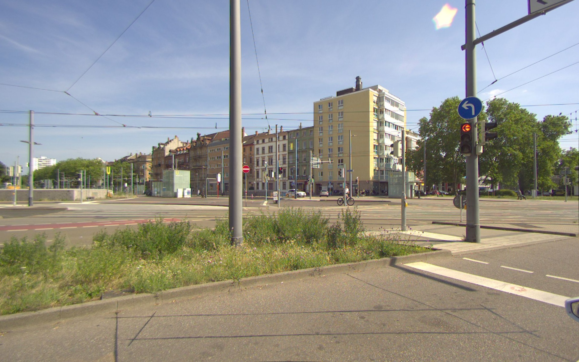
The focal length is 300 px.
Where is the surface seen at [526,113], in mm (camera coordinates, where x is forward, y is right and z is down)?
(69501, 54882, -15605)

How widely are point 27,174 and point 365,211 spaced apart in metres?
25.4

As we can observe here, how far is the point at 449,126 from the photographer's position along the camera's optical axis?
57.8 meters

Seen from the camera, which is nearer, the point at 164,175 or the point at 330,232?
the point at 330,232

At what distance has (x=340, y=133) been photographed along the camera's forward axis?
7081 centimetres

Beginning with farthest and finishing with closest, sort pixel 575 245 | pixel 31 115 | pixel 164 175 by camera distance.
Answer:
pixel 164 175
pixel 31 115
pixel 575 245

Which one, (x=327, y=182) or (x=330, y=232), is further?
(x=327, y=182)

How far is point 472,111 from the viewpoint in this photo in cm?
809

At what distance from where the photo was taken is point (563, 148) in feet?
204

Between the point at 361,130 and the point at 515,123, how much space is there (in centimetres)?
2904

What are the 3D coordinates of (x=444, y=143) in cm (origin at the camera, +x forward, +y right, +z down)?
(5998, 3078, -773)

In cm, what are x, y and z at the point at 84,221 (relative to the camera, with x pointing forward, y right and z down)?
(1255, -875, 154)

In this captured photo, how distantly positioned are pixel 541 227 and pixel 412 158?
56.7m

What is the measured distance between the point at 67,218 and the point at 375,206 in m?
18.8

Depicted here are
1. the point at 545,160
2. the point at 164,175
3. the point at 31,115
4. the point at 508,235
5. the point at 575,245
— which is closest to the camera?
the point at 575,245

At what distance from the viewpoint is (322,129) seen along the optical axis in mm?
73815

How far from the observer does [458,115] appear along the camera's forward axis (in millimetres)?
8317

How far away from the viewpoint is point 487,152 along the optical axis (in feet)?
190

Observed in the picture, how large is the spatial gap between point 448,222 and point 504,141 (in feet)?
194

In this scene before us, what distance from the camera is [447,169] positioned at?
7157 cm

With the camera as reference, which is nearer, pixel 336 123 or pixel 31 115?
pixel 31 115

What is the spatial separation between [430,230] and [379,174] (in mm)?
60537

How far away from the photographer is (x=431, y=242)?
7.65 metres
